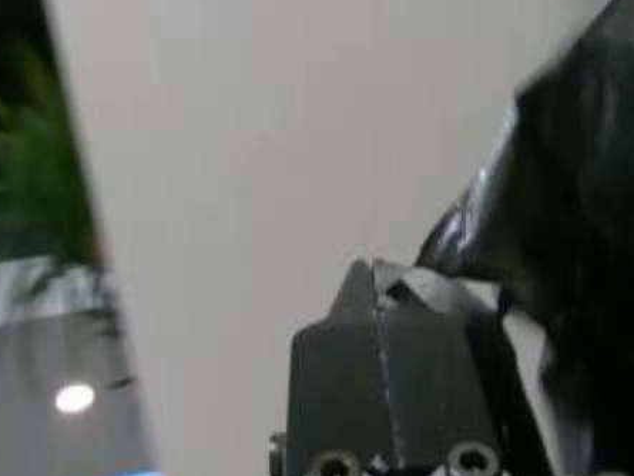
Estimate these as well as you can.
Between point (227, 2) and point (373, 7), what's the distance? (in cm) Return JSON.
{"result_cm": 16.7}

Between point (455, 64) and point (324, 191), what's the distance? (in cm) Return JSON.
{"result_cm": 11.3}

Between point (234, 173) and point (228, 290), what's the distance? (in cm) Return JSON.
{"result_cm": 6.8}

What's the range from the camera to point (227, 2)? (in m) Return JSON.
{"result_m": 0.447}

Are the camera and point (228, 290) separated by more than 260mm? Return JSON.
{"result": true}

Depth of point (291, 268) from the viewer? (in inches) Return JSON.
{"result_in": 15.8}

